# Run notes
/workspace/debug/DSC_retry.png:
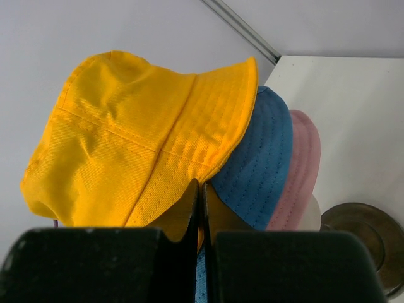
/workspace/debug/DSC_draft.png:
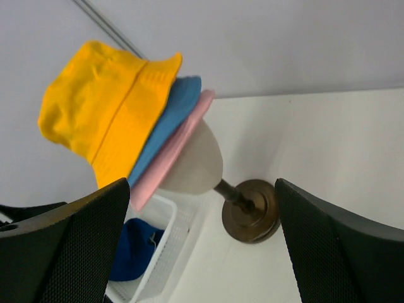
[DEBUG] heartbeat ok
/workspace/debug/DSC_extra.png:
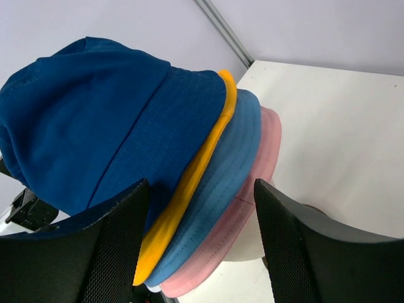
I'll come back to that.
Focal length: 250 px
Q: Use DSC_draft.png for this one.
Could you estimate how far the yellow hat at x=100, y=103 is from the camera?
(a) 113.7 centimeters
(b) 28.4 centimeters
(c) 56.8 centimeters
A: b
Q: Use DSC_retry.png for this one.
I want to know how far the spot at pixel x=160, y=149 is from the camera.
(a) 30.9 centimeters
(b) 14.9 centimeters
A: b
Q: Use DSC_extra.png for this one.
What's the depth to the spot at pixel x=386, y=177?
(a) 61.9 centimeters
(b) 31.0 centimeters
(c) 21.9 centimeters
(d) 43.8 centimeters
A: d
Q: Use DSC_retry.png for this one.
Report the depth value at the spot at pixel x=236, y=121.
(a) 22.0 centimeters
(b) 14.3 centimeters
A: b
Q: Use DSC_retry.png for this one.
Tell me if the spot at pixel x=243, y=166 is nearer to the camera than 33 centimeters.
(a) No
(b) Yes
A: b
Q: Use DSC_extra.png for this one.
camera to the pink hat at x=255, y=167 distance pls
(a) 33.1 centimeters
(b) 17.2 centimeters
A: b
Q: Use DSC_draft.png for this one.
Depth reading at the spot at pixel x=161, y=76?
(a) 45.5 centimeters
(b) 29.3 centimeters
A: b
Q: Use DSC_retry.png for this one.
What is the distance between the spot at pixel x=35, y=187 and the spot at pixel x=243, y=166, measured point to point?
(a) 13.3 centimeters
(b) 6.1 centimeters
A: a
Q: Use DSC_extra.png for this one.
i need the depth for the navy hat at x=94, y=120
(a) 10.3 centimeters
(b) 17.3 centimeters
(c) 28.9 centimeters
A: b
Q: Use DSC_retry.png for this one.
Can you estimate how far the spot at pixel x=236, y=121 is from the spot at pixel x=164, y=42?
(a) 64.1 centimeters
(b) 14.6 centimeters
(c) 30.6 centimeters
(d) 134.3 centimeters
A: a
